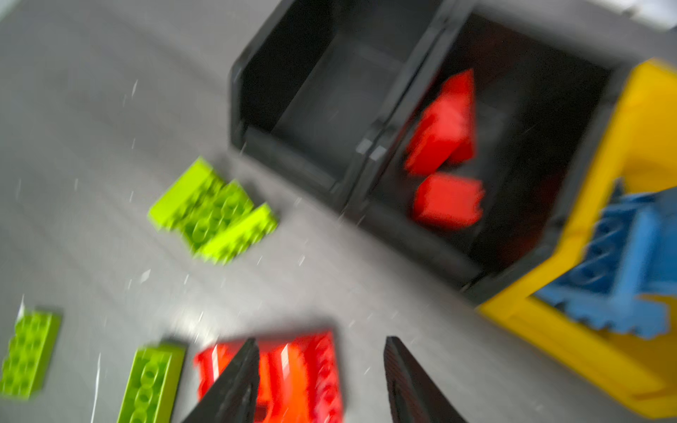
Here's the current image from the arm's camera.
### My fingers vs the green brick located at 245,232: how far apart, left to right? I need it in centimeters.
left by 7.1

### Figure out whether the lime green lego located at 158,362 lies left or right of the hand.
left

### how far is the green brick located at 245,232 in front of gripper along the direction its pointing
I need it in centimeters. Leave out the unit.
11.0

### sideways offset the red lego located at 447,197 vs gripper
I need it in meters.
right by 0.090

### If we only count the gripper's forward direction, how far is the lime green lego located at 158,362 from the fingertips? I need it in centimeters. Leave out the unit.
6.1

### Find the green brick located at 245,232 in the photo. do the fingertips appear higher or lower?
lower

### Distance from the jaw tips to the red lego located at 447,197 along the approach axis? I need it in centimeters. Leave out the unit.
10.5

